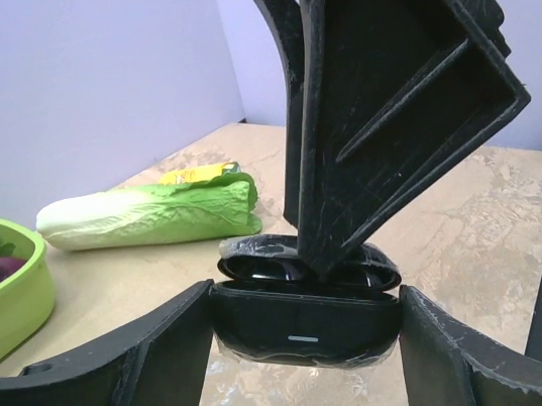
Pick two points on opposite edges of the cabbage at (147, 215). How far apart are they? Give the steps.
Physical size ≈ 7.4 cm
Edge pixels: (144, 186), (150, 243)
Size in the image = √((150 − 144)² + (243 − 186)²) = 57 px
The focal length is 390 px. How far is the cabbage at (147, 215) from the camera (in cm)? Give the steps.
Depth = focal length × physical size ÷ size in the image = 390 × 7.4 ÷ 57 = 50.6 cm
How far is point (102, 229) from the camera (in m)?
0.498
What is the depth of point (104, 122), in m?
0.675
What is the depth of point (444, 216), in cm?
50.4
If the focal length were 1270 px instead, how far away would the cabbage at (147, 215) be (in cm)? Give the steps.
Depth = focal length × physical size ÷ size in the image = 1270 × 7.4 ÷ 57 = 164.9 cm
